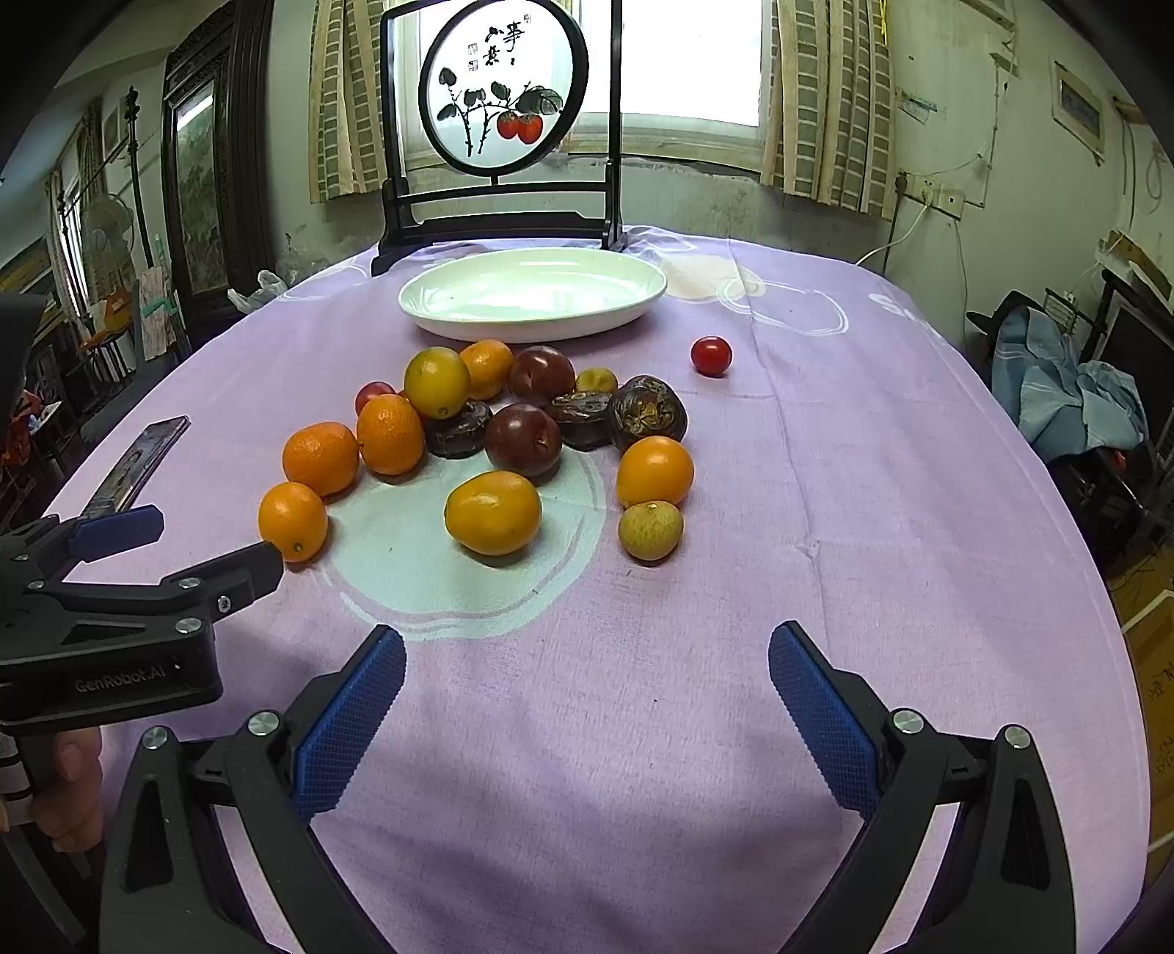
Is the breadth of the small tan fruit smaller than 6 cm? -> yep
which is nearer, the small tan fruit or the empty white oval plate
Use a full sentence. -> Looking at the small tan fruit and the empty white oval plate, what sits nearer the lens is the small tan fruit.
